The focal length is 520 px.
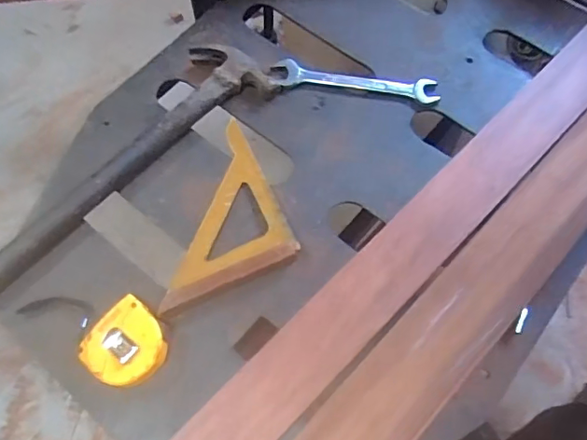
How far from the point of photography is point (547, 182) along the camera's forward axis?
48.4 centimetres

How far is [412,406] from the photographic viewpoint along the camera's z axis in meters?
0.402

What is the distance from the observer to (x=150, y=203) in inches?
20.84

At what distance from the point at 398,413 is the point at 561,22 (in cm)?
51.2

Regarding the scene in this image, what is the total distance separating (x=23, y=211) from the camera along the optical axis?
4.726 ft

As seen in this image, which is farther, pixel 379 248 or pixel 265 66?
pixel 265 66

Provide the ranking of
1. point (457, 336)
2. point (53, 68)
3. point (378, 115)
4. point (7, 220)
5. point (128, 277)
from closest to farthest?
1. point (457, 336)
2. point (128, 277)
3. point (378, 115)
4. point (7, 220)
5. point (53, 68)

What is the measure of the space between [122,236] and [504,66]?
46.2cm

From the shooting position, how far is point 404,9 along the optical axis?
0.633 m

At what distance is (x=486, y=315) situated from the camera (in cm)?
42.4

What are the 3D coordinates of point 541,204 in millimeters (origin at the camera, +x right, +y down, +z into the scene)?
(228, -14, 474)

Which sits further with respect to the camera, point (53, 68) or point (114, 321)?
point (53, 68)

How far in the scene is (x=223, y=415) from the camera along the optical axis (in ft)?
1.364

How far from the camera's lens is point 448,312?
16.94 inches

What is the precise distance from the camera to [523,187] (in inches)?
19.13

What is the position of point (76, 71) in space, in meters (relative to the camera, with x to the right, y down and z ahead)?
(-0.676, -0.463, 1.622)

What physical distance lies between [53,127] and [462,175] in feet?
4.767

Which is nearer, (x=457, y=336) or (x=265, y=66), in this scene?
(x=457, y=336)

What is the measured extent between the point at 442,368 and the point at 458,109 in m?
0.295

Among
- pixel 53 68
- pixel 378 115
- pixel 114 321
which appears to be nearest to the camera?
pixel 114 321

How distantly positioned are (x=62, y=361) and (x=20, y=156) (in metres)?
1.182

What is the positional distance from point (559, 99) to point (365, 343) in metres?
0.328

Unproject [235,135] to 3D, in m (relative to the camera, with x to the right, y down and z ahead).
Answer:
(-0.063, -0.092, 0.564)
